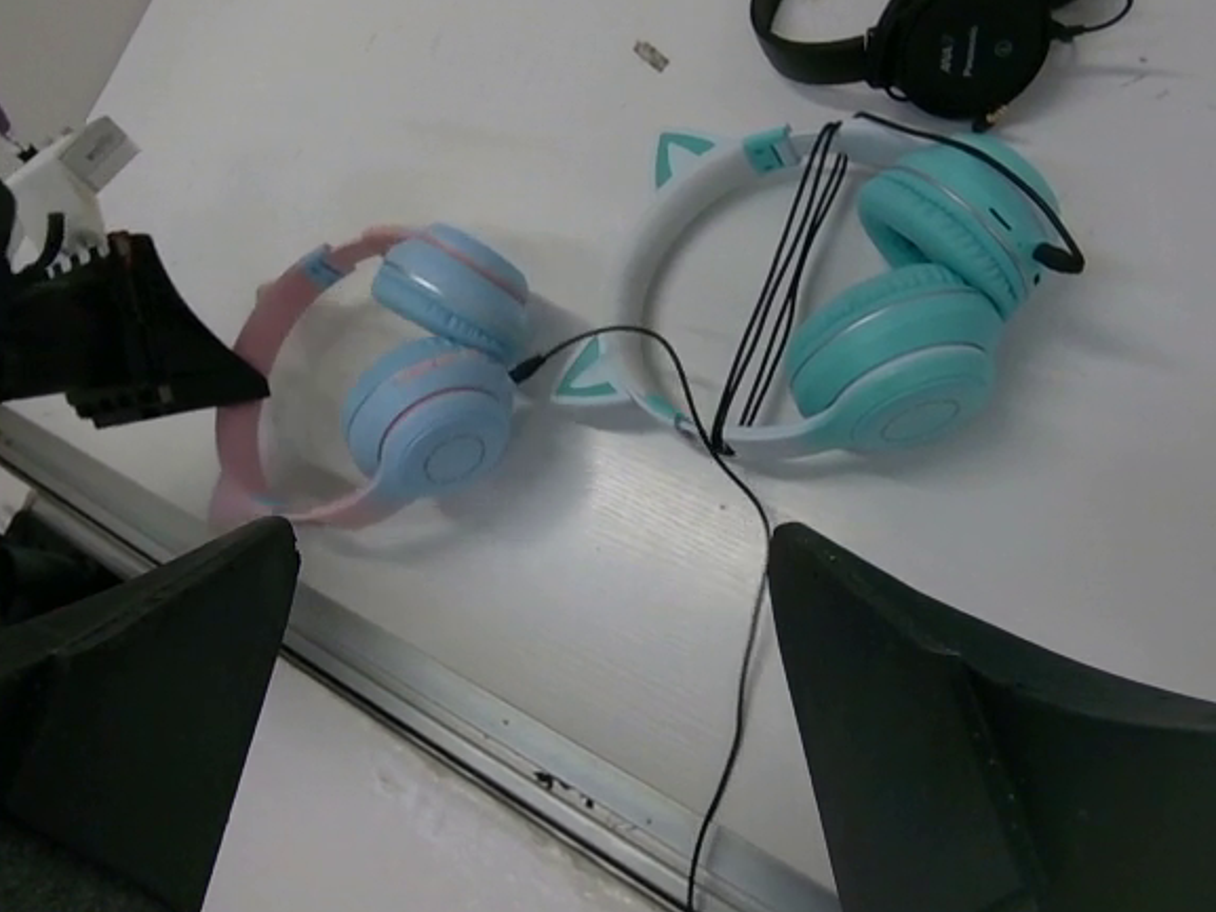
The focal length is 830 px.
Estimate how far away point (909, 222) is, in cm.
34.4
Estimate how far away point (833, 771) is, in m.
0.114
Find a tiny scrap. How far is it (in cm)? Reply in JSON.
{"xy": [656, 60], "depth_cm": 50.9}
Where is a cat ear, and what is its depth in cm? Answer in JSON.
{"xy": [586, 384], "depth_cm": 43.3}
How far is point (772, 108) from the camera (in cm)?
46.6
